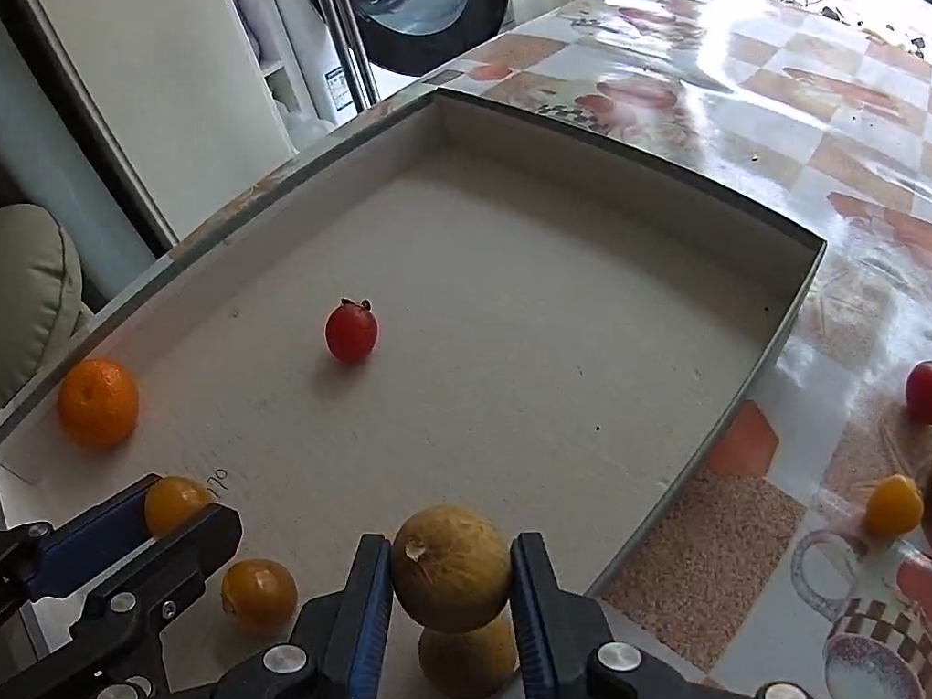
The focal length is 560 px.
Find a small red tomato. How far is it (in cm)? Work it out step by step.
Location: (352, 329)
Endpoints: (351, 301), (351, 365)
Apparent size = 365 - 301 = 64 px
Real size ≈ 2.3 cm
Distance from the camera = focal length × real size / apparent size = 560 × 2.3 / 64 = 20.1 cm
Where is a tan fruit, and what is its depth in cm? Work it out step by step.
Location: (449, 556)
Endpoints: (450, 505), (450, 632)
Apparent size = 632 - 505 = 127 px
Real size ≈ 2.6 cm
Distance from the camera = focal length × real size / apparent size = 560 × 2.6 / 127 = 11.5 cm
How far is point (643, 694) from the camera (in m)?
0.067
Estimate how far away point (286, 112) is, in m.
1.118
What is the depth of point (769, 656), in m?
0.133
